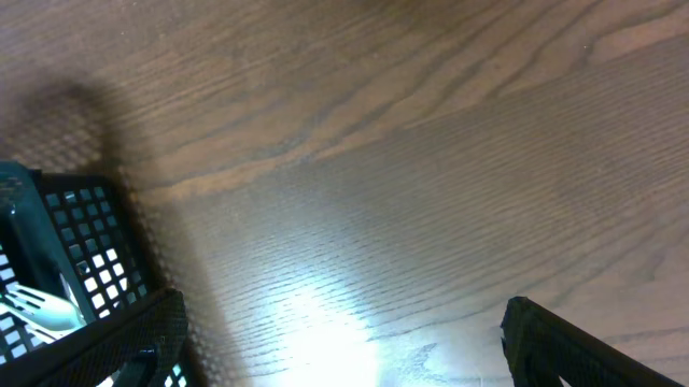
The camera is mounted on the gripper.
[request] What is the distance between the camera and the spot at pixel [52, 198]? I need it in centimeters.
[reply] Estimated at 22.5 cm.
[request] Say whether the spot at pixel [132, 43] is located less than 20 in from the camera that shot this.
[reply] yes
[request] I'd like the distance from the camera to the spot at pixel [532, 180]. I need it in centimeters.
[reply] Estimated at 27.3 cm.
